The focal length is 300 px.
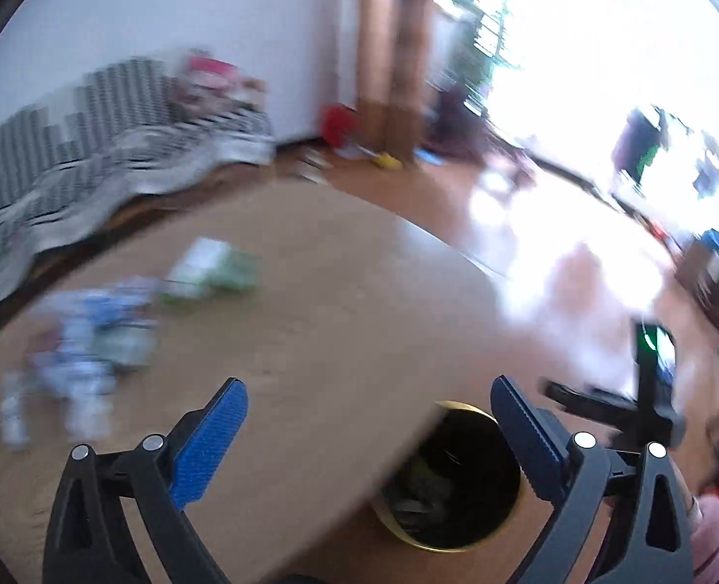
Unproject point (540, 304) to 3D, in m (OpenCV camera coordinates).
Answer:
(0.727, 0.048, 1.050)

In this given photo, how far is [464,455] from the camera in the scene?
19.63 inches

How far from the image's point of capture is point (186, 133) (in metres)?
0.890

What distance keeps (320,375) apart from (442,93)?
244.5cm

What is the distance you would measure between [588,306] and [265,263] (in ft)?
4.391

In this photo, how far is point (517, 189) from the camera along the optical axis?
1.953m

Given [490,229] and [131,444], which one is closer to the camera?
[131,444]

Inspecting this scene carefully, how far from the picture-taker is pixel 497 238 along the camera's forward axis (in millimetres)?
1378

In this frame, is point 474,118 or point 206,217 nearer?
point 206,217

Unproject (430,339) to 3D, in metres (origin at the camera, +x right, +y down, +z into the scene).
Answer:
(0.078, 0.053, 0.321)

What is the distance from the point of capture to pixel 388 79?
66.83 inches

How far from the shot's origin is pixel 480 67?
73.12 inches

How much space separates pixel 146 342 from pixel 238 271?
0.145m

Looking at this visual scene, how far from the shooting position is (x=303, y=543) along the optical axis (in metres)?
0.165

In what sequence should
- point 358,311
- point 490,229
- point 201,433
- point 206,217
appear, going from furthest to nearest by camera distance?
point 490,229, point 206,217, point 358,311, point 201,433

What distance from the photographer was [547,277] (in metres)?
1.179

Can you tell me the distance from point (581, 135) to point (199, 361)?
3.290 meters

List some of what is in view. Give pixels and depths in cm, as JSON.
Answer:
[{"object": "table", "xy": [315, 319], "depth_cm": 33.1}, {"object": "bin", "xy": [457, 481], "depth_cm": 48.5}]
